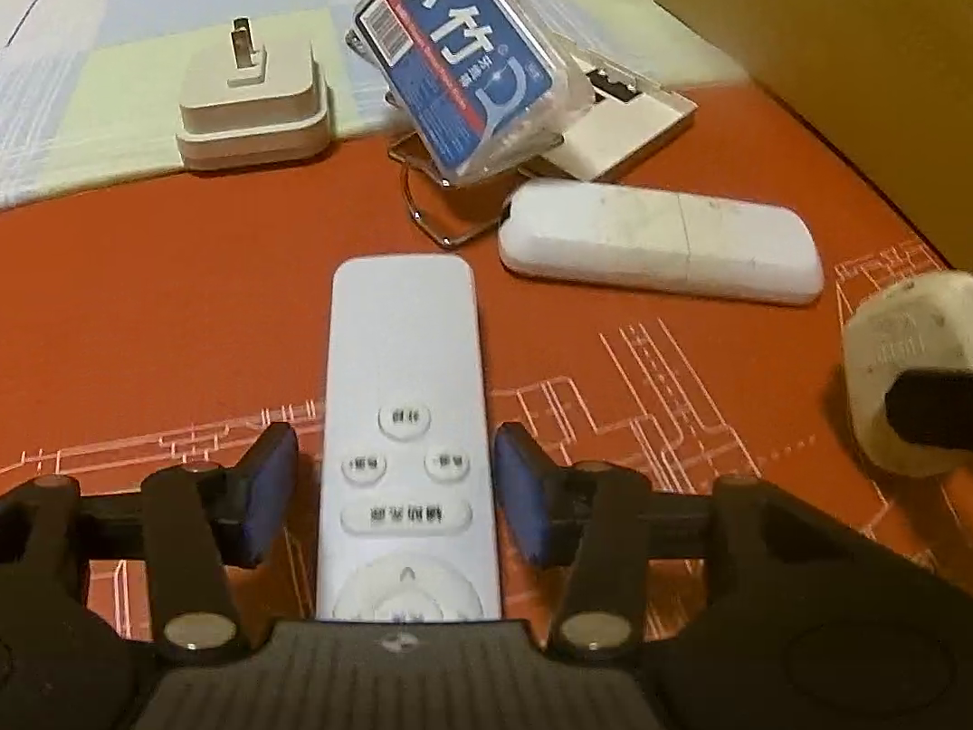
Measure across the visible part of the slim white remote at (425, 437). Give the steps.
Physical span ≈ 3.7 cm
Edges: (323, 437), (488, 437)
Span in the image = 488 - 323 = 165 px
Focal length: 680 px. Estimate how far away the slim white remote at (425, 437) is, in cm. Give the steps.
Depth = focal length * physical span / span in the image = 680 * 3.7 / 165 = 15.2 cm
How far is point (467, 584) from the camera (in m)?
0.12
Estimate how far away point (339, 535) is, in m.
0.13
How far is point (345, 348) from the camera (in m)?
0.17
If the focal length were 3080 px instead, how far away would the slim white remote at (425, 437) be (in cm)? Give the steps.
Depth = focal length * physical span / span in the image = 3080 * 3.7 / 165 = 69.1 cm
